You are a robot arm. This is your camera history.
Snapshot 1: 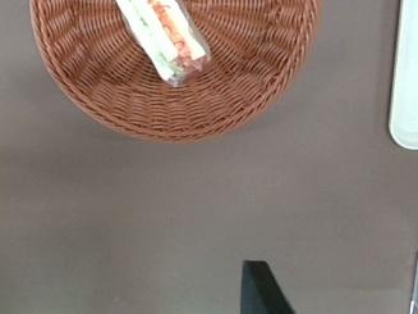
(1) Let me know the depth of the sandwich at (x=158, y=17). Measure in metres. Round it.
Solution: 0.45 m
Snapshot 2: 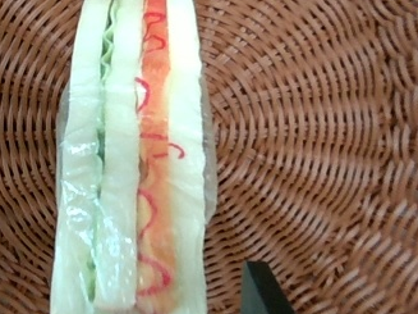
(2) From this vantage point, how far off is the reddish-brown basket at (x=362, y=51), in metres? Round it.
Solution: 0.25 m
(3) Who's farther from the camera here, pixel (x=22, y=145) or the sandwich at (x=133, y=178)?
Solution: pixel (x=22, y=145)
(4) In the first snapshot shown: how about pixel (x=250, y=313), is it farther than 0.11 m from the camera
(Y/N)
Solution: Y
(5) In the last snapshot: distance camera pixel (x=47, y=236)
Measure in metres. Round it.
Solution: 0.26 m
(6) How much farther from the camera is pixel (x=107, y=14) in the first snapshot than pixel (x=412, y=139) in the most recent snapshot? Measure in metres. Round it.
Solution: 0.27 m
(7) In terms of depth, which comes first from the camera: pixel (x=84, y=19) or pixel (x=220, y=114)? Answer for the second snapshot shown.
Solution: pixel (x=84, y=19)
